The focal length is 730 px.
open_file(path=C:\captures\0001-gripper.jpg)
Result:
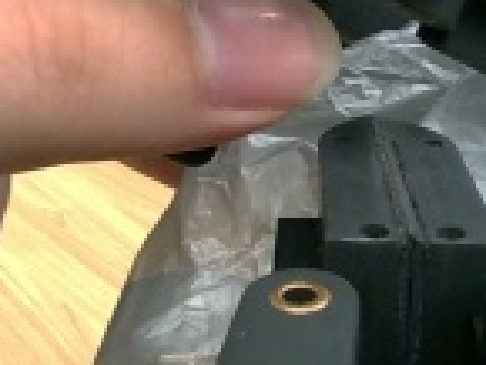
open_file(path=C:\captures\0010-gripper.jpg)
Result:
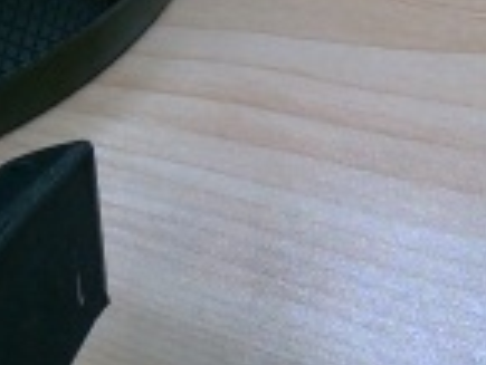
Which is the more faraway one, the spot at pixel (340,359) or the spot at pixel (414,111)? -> The spot at pixel (414,111)
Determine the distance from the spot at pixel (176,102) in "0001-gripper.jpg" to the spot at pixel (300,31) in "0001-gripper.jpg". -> About 0.015m
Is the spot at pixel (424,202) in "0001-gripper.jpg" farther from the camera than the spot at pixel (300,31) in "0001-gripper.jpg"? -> Yes
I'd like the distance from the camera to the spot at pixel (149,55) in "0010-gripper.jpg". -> About 0.169m
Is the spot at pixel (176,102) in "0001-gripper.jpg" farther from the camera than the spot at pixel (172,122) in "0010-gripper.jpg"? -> No
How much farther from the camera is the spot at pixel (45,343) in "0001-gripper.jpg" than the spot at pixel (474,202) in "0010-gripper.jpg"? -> 0.322m
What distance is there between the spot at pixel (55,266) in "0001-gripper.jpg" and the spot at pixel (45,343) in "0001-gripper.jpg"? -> About 0.071m
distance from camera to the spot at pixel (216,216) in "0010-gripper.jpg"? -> About 0.145m
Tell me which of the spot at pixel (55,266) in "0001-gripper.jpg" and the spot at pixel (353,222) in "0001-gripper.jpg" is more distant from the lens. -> The spot at pixel (55,266) in "0001-gripper.jpg"
